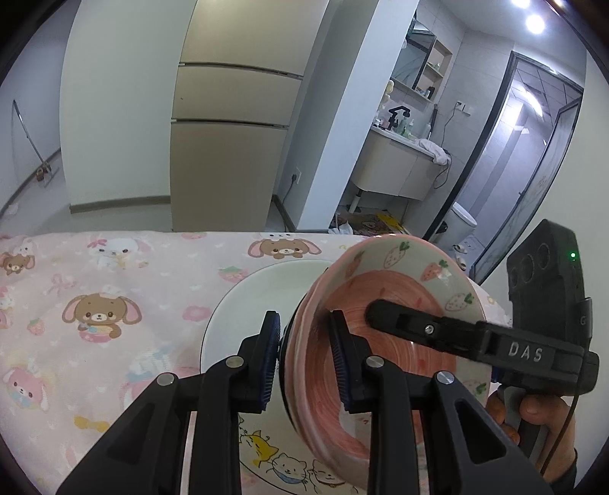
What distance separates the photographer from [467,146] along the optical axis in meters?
1.410

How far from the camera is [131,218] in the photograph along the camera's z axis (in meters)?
1.244

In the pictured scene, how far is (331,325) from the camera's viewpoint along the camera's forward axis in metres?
0.110

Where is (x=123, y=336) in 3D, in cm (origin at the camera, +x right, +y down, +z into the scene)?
(-16.0, 7.0, 15.3)

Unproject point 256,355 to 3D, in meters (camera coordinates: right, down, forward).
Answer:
(-0.018, 0.038, 0.083)

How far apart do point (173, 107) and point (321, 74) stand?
90.7 centimetres

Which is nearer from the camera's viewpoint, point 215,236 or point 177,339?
point 177,339

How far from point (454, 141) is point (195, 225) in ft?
6.746

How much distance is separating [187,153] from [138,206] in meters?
0.849

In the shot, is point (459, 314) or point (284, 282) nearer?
point (459, 314)

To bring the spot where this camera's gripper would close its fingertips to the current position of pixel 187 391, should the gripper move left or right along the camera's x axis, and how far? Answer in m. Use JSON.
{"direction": "left", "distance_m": 0.041}

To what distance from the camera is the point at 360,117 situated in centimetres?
108.2

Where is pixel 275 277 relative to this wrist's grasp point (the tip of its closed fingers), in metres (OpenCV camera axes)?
(-0.025, -0.016, 0.074)

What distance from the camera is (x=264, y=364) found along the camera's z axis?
0.261ft

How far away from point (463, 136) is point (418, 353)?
208.3 centimetres

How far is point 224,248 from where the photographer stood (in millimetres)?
273

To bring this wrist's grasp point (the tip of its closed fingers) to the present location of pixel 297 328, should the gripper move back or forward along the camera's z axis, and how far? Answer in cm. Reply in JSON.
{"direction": "back", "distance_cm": 4.1}

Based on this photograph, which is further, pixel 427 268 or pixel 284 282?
pixel 284 282

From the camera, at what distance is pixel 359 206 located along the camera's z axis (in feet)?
6.954

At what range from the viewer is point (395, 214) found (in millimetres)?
2253

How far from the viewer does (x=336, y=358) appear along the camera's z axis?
0.093 meters

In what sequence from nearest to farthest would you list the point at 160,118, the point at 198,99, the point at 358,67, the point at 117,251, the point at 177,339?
the point at 177,339 → the point at 117,251 → the point at 198,99 → the point at 358,67 → the point at 160,118

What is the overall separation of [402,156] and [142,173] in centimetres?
175.6

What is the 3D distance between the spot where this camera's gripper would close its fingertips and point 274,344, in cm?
3.6

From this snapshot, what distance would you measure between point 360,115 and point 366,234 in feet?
3.274

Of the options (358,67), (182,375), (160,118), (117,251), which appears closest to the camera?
(182,375)

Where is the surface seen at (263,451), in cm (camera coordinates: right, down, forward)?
(-2.4, 11.7, 10.3)
